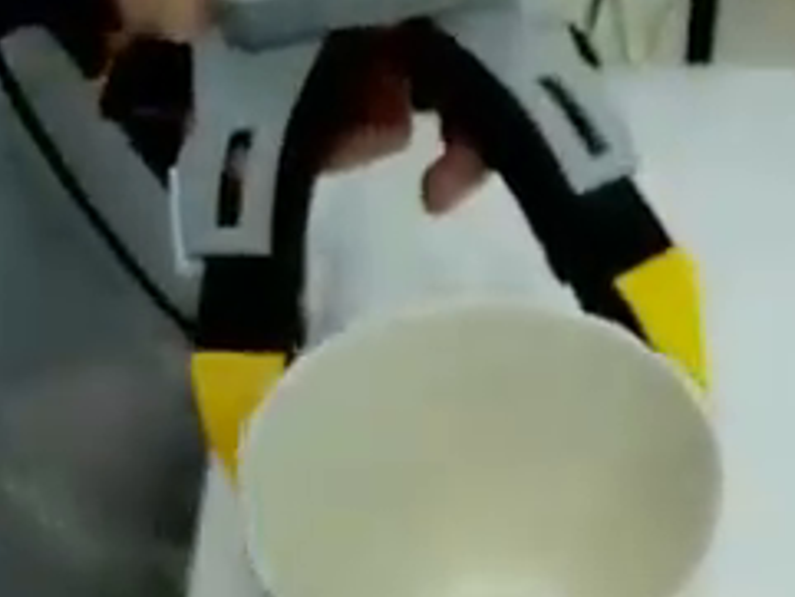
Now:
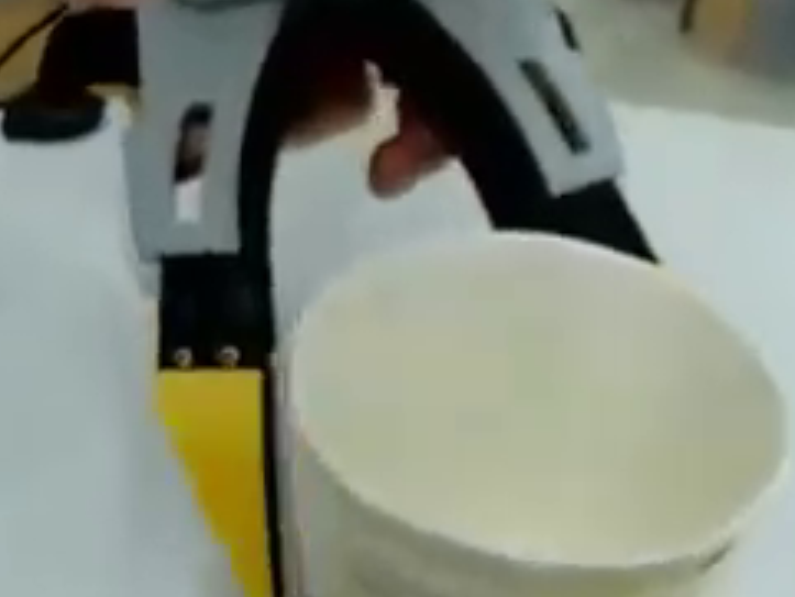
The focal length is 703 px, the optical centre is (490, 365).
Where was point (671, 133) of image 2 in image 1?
out of view
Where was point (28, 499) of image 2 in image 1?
out of view
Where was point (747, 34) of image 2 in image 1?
out of view
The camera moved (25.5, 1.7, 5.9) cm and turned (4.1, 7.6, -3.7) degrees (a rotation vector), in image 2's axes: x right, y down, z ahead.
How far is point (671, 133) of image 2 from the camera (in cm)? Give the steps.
Match in image 1: out of view, so can't triangulate
Depth ~ 58.0 cm
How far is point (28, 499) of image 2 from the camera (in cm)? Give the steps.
Match in image 1: out of view, so can't triangulate
Depth ~ 19.9 cm
